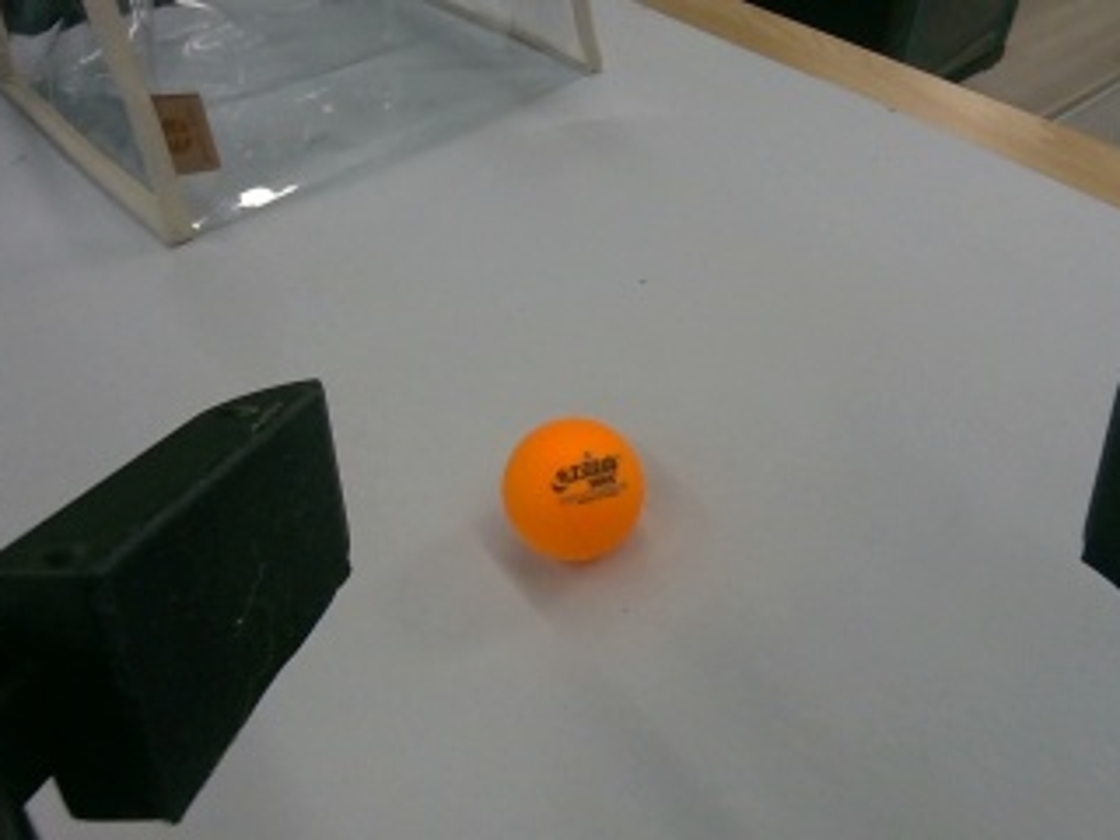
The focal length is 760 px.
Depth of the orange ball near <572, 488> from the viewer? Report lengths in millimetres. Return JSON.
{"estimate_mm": 198}
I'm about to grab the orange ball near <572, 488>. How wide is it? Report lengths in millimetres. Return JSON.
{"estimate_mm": 39}
